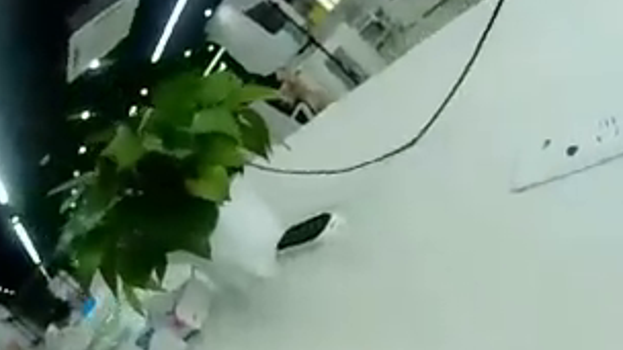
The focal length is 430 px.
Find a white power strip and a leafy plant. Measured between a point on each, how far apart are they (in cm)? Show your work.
White power strip: pixel (597, 142), depth ≈ 25.1 cm
Leafy plant: pixel (150, 197), depth ≈ 53.1 cm
Offset in the image plane ≈ 39.2 cm
Depth offset = 53.1 − 25.1 = 28.0 cm
Distance = √(offset in the image plane² + depth offset²) = √(39.2² + 28.0²) = 48.2 cm
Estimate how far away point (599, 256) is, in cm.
19.1
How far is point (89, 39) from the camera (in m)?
3.695
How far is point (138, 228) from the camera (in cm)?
54.0
